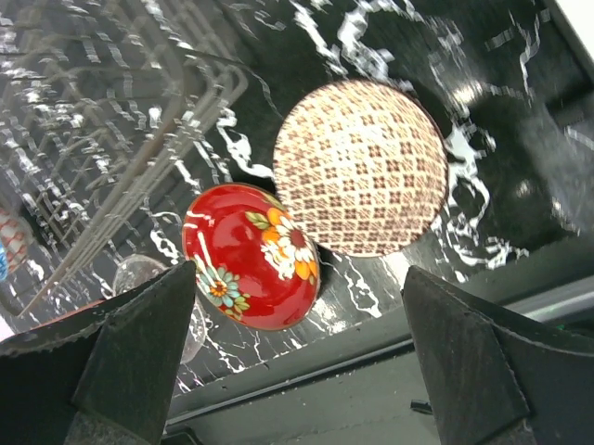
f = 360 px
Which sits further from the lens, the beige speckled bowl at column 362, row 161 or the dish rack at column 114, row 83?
the dish rack

